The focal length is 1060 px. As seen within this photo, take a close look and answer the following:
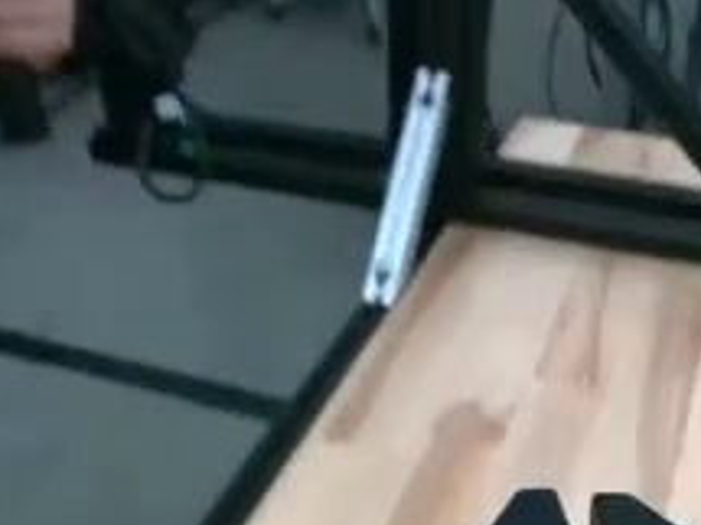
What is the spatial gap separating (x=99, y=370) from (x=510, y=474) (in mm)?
1551

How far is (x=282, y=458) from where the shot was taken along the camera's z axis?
1.768 ft

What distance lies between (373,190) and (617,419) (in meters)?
0.278

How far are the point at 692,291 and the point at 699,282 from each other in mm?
15

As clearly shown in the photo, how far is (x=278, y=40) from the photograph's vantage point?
3102mm

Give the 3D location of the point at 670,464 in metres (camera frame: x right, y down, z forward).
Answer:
(0.162, 0.102, 0.516)

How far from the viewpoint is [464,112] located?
2.303 feet

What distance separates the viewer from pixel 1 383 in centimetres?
196.7

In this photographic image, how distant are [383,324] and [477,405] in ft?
0.309

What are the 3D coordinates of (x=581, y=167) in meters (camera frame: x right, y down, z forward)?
(0.175, -0.071, 0.792)

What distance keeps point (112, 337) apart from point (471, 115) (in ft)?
4.850

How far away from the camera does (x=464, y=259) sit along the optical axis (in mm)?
702

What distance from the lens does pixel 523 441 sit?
541 mm

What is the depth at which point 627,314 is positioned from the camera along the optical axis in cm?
63.5

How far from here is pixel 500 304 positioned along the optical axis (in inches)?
25.70

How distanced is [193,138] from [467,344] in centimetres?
30.1

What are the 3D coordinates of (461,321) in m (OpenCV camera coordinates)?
(0.068, 0.036, 0.637)

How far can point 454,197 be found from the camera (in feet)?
2.411
